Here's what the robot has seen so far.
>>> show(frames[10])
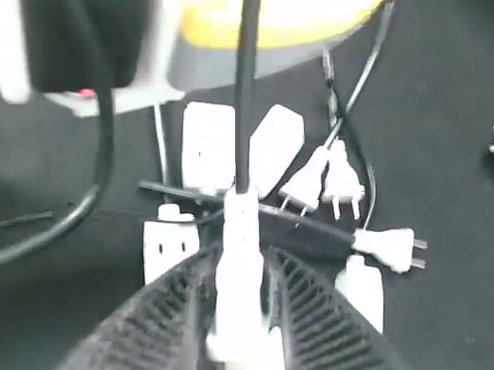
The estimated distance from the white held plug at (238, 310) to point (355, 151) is 20.0 centimeters.
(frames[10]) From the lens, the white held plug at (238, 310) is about 11.6 centimeters away.
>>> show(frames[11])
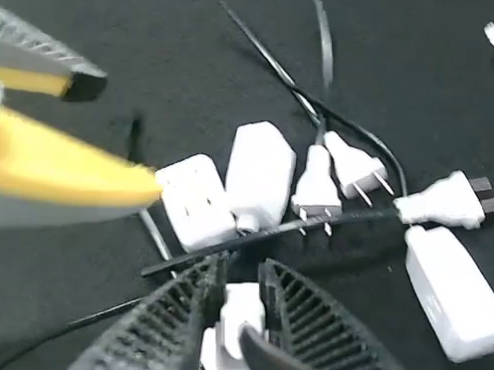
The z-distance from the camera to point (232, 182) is 22.6 centimeters.
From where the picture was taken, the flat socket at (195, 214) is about 22.0 centimeters away.
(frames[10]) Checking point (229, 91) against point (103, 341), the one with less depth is point (103, 341).
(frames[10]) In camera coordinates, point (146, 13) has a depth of 10.1 centimeters.
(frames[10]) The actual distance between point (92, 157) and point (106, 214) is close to 3.4 centimeters.
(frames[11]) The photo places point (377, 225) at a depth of 22.0 centimeters.
